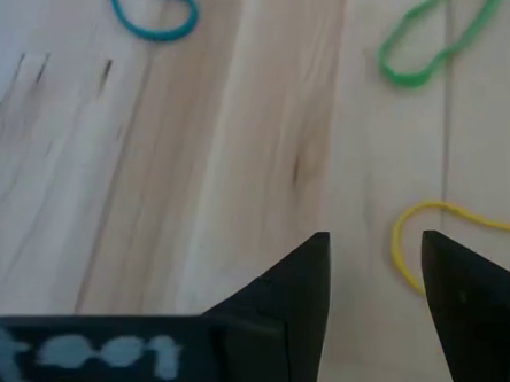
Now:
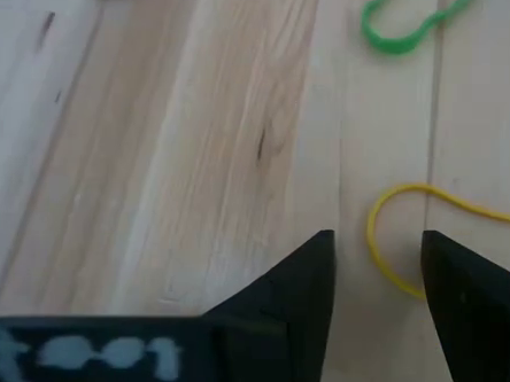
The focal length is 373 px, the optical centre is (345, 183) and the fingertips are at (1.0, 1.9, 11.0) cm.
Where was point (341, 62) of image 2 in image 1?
[363, 96]
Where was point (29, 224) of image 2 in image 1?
[100, 245]
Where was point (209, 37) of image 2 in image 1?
[246, 77]
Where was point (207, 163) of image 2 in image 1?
[250, 188]
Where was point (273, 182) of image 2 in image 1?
[309, 204]
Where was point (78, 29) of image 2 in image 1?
[132, 73]
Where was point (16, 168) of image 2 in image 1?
[87, 197]
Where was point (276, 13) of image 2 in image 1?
[304, 54]
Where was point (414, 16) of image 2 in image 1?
[425, 51]
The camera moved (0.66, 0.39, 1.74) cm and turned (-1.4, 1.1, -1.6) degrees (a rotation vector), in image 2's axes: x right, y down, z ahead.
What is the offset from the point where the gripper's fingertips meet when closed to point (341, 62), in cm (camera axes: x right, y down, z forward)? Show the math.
Same point in image 1: (363, 96)
Lens distortion: small
Without the rotation = (363, 96) rotated by (1.4, -1.1, 1.6) degrees = (358, 87)
Shift in y = 87 - 62 = 25 px
Pixels from centre = 87 - 183 = -96 px
Depth = (focal length * move down - pixels from centre * move ahead) / shift = (373 * 0.39 - (-96) * 1.74) / 25 = (145.47 - (-167.04)) / 25 = 312.51 / 25 = 12.5 cm
Right of the camera = (x - centre x) * depth / focal length = (341 - 345) * 12.5 / 373 = -0.1 cm
Down from the camera = (y - centre y) * depth / focal length = (62 - 183) * 12.5 / 373 = -4.1 cm
From the fingertips = (right, down, depth) - fingertips = (-0.1, -4.1, 12.5) - (1.0, 1.9, 11.0) = (-1.1, -6.0, 1.5) cm
Would closing now pinch that exact spot? no
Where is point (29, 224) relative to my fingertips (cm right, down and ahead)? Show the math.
Same point in image 1: (100, 245)
Lens distortion: small
Without the rotation = (100, 245) rotated by (1.4, -1.1, 1.6) degrees = (89, 229)
Shift in x = 89 - 29 = 60 px
Pixels from centre = 89 - 345 = -256 px
Depth = (focal length * move right - pixels from centre * move ahead) / shift = (373 * 0.66 - (-256) * 1.74) / 60 = (246.18 - (-445.44)) / 60 = 691.62 / 60 = 11.5 cm
Right of the camera: about -9.9 cm
Down from the camera: about 1.3 cm
From the fingertips = (right, down, depth) - fingertips = (-9.9, 1.3, 11.5) - (1.0, 1.9, 11.0) = (-10.9, -0.6, 0.5) cm
Would closing now pinch that exact spot? no
